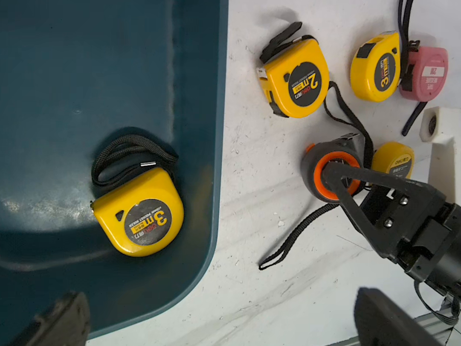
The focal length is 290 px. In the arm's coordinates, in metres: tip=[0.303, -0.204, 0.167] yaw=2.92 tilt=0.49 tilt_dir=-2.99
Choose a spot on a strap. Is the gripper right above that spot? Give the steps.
Strap: at (132, 143)
Going straight down, the gripper lands at: (125, 156)
Offset right in the picture: about 0.006 m
Offset up in the picture: about 0.008 m
Picture right, in the arm's axes = (cos(yaw), sin(yaw)) = (cos(2.92), sin(2.92)) = (-0.976, 0.220)
Picture up, in the arm's axes = (-sin(yaw), cos(yaw)) = (-0.220, -0.976)
Move = offset right * picture right + offset up * picture up = 0.006 * (-0.976, 0.220) + 0.008 * (-0.220, -0.976) = (-0.008, -0.006) m
New position = tip + move = (0.303, -0.204) + (-0.008, -0.006) = (0.295, -0.210) m
Length of the move = sqrt((-0.008)^2 + (-0.006)^2) = 0.010 m
Lined up (within 0.02 m)? 0.010 < 0.02, so yes
